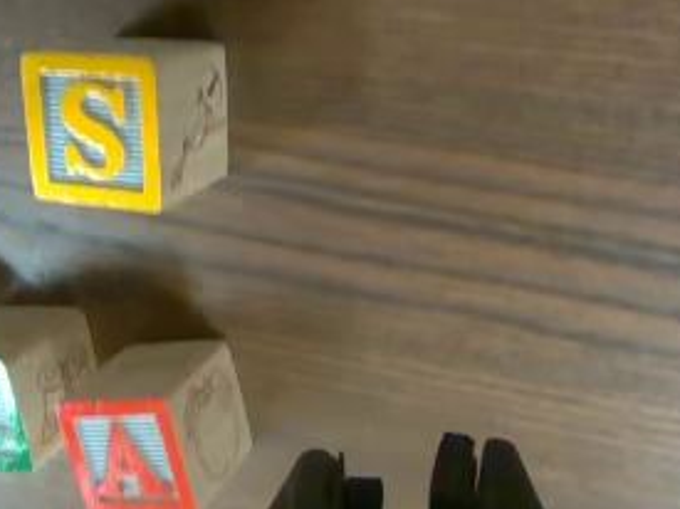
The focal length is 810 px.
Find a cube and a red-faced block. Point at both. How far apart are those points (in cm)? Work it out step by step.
Cube: at (127, 105), depth: about 15.4 cm
Red-faced block: at (154, 431), depth: about 17.3 cm
Gap in the image plane: about 6.8 cm
Depth gap = 17.3 - 15.4 = 1.9 cm
Distance = sqrt(gap in the image plane^2 + depth gap^2) = sqrt(6.8^2 + 1.9^2) = 7.1 cm
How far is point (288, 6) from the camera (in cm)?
17.1
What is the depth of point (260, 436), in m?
0.204
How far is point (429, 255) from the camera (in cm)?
17.7
